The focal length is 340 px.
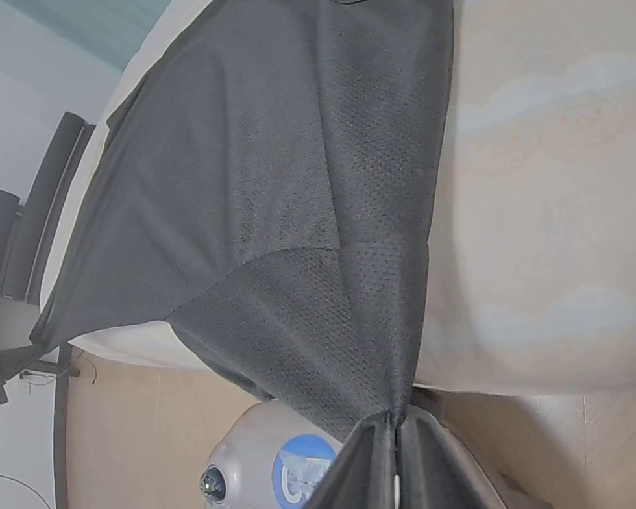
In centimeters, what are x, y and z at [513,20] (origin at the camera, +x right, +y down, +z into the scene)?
(7.8, -9.9, 10.6)

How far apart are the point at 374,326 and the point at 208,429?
91.6cm

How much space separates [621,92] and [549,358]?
0.307 feet

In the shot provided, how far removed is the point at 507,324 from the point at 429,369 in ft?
0.133

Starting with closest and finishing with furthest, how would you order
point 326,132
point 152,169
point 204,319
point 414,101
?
1. point 414,101
2. point 326,132
3. point 204,319
4. point 152,169

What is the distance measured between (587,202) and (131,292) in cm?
29.7

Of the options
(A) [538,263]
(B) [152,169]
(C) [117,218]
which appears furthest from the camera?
(C) [117,218]

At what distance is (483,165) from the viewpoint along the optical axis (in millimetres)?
102

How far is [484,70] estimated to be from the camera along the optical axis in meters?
0.109

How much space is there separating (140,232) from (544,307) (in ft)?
0.964

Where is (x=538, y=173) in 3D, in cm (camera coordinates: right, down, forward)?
(6.8, -2.5, 8.8)

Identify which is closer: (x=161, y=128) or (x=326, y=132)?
(x=326, y=132)

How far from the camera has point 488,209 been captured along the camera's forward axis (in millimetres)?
99

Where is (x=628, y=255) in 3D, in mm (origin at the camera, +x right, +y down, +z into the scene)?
(87, 1, 69)

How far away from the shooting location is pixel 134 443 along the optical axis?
1115 mm

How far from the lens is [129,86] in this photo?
0.711m

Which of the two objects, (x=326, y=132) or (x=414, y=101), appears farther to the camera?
(x=326, y=132)

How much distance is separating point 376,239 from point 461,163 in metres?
0.041

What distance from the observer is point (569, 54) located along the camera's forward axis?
8.7 centimetres

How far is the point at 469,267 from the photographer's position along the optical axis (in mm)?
102

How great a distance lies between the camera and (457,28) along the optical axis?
0.122 meters

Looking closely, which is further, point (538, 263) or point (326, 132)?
point (326, 132)

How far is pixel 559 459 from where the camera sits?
1.116 ft
